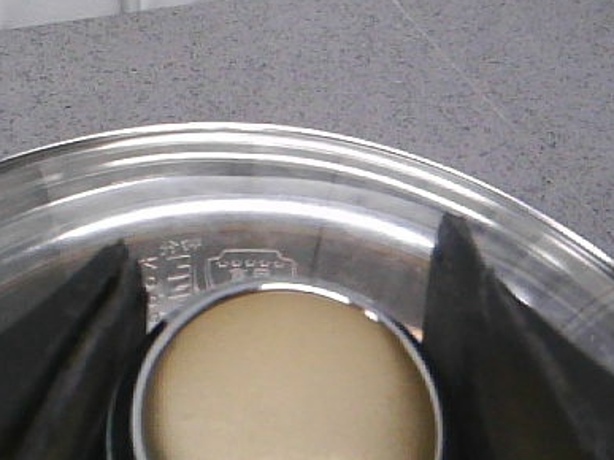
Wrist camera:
Prompt: Tell me the distance from the viewpoint to the point at (x=408, y=56).
Response: 512 mm

Prompt: Check whether the point at (x=48, y=340) lies at a greater depth than the point at (x=595, y=264). (yes/no)
Response: no

Prompt: Give the depth of the point at (x=440, y=311) relative to the camera.
Response: 120 mm

Prompt: Can you see whether the point at (x=590, y=38) or the point at (x=164, y=224) is farther from the camera?
Response: the point at (x=590, y=38)

Prompt: Does the point at (x=491, y=432) fall at a range of less than 54 mm from the camera? (yes/no)
Response: no

